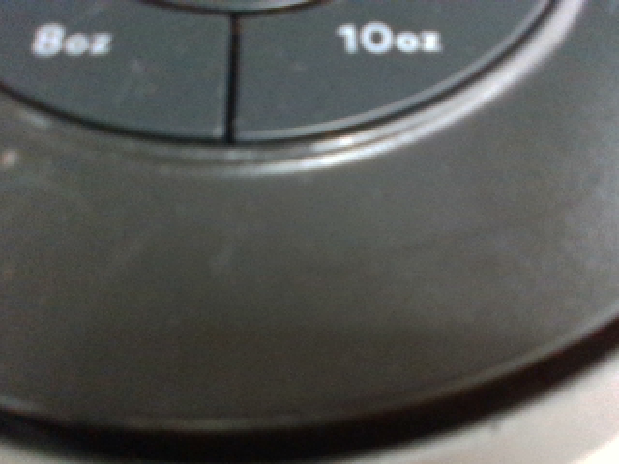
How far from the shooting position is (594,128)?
0.165 feet

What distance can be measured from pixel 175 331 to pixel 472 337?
22mm

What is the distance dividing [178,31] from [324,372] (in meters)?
0.032

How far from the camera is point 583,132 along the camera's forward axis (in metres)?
0.050

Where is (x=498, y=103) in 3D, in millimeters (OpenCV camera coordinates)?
(15, -11, 51)

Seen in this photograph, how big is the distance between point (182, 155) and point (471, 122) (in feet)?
0.079

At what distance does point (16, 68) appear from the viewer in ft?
0.168

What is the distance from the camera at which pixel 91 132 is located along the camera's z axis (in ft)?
0.160

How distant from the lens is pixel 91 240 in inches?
1.79

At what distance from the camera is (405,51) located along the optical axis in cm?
5.2

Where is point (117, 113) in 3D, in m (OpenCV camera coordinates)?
(-0.017, -0.010, 0.049)

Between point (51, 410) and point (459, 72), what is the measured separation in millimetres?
42

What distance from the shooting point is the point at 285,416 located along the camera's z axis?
0.041 meters

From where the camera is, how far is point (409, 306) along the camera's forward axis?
0.044m

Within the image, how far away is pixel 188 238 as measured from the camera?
0.046 m

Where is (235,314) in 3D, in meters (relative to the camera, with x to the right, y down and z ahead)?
(-0.006, 0.006, 0.043)
